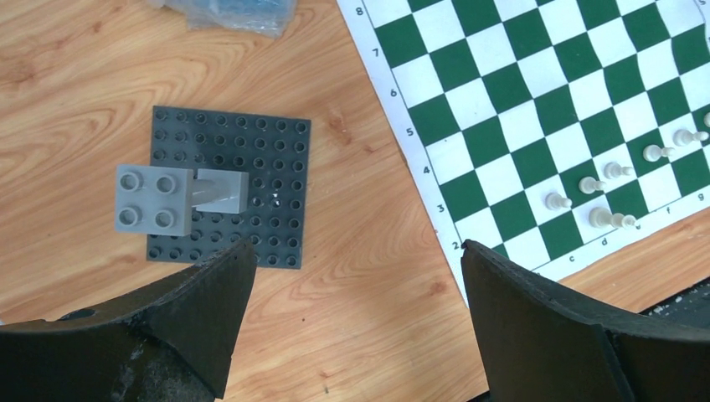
- Give me the side offset to the dark grey studded plate at column 254, row 144, measured from the fingertips.
- left: 3.4 inches
- Where is the board at column 531, row 88 left-right relative to the gripper fingers, and how far?
- right: 6.1 inches
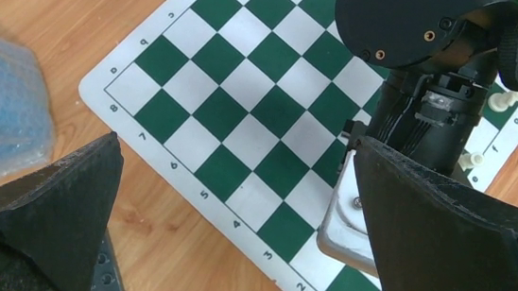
- Give me the side offset to the board at column 230, row 87, measured from the fingertips.
- left: 0.4 inches
- Where is the white pawn at column 503, row 101 left-right relative to the gripper fingers, and how far?
- right: 9.8 inches
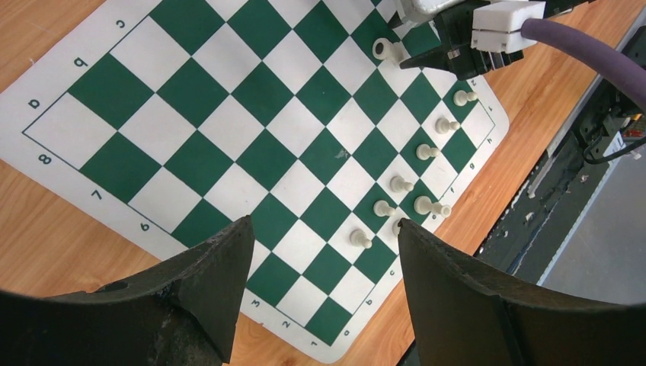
- Give me the side offset to the white pawn at column 426, row 152, measured from the fingertips.
- right: 3.8 inches
- Where is the cream-white pawn at column 359, row 240 left-right relative to the gripper fingers, and how far?
- right: 1.2 inches
